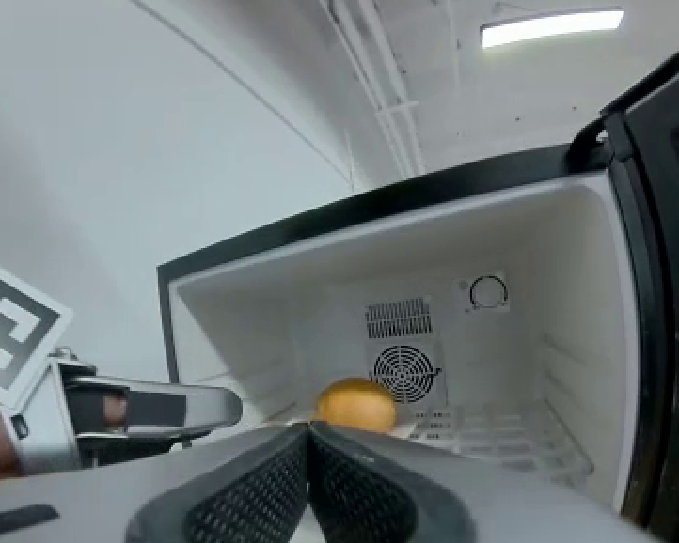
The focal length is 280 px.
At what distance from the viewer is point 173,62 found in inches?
26.04

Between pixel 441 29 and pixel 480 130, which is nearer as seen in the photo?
pixel 441 29

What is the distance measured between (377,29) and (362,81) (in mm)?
443

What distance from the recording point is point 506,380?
0.31 meters

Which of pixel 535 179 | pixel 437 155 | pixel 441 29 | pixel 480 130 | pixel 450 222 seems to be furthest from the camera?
pixel 437 155

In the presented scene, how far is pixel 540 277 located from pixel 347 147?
2.21 meters

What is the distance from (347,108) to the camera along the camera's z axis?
7.857ft

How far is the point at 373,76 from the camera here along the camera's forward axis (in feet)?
5.83

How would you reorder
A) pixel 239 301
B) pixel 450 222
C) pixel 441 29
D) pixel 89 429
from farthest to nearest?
pixel 441 29
pixel 239 301
pixel 450 222
pixel 89 429

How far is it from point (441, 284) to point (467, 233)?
159 mm

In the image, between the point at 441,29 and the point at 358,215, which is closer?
the point at 358,215

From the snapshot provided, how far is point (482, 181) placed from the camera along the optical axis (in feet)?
0.51

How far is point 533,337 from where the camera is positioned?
0.958ft

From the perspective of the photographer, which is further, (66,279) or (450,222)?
(66,279)

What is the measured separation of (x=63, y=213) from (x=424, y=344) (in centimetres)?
63.5

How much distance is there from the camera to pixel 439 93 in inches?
105.91

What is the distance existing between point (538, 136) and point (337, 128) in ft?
10.22

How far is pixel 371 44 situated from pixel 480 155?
2.77 meters

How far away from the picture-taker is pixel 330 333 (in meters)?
0.41

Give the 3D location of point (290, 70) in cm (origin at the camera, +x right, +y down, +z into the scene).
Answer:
(-26.9, -119.2, 146.1)

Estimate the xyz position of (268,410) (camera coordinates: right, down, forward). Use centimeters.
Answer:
(-9.5, 18.9, 35.2)

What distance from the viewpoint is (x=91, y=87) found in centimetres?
42.6

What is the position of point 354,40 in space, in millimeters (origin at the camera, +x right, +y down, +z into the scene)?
(114, -1382, 1436)
